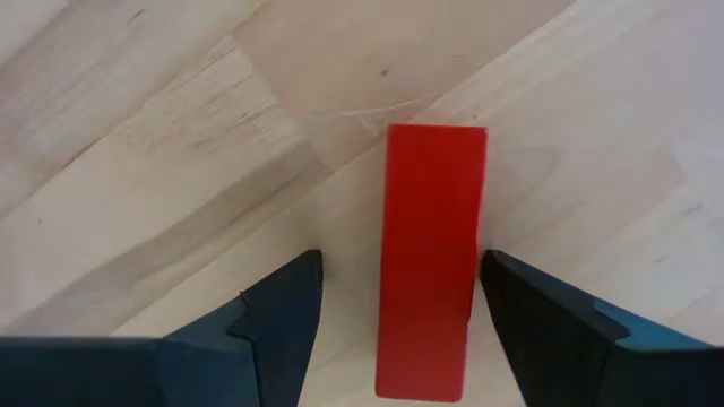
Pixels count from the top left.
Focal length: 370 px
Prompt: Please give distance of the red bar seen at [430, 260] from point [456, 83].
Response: 4.8 cm.

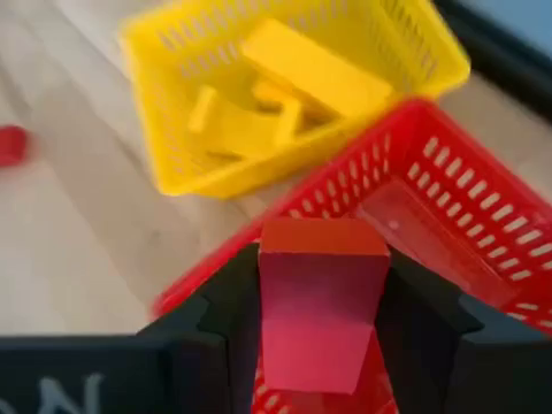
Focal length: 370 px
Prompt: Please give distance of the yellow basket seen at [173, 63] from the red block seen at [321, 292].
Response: 18.7 cm.

